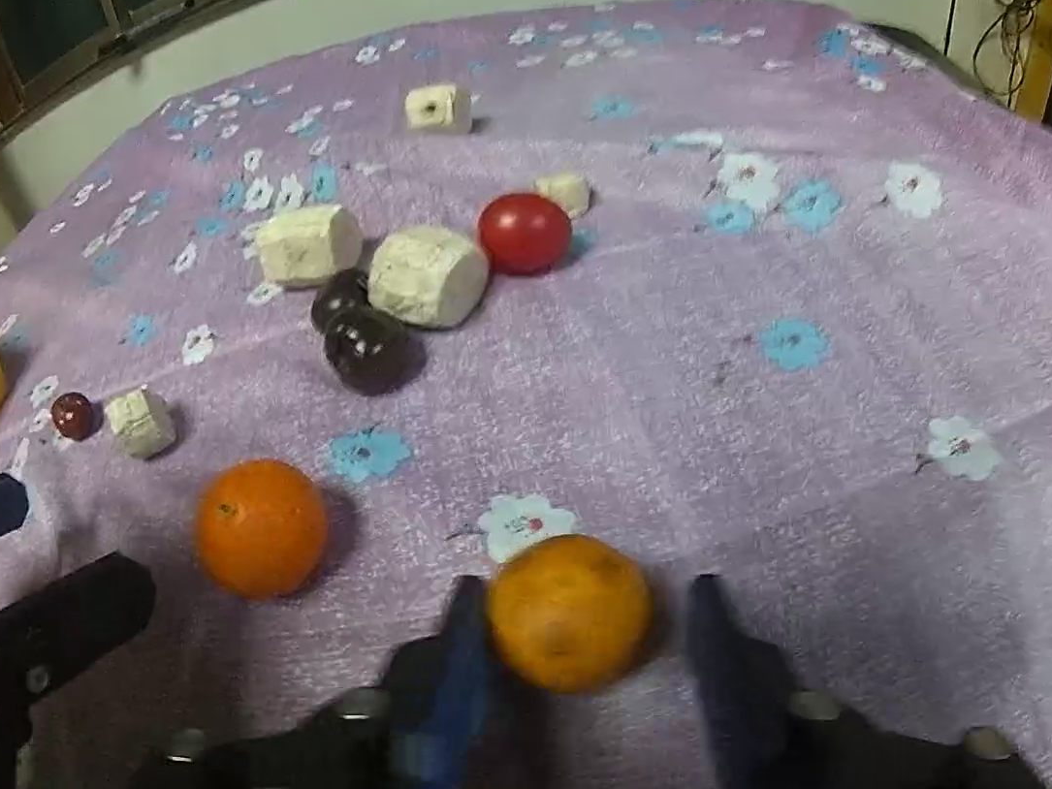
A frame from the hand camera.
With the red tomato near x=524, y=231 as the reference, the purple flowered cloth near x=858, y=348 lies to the right in the picture.
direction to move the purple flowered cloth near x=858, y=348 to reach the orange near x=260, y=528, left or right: left
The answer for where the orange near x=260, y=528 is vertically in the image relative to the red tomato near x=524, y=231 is down.
